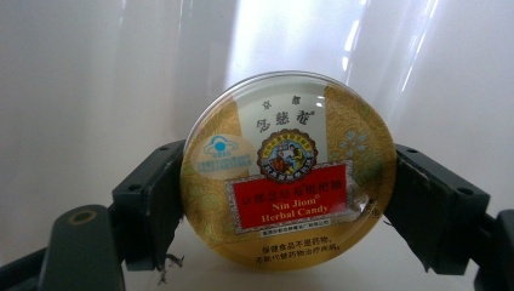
What would you say the width of the round gold candy tin is (meters)?
Answer:
0.067 metres
What is the depth value of the round gold candy tin (meters)?
Answer:
0.081 metres
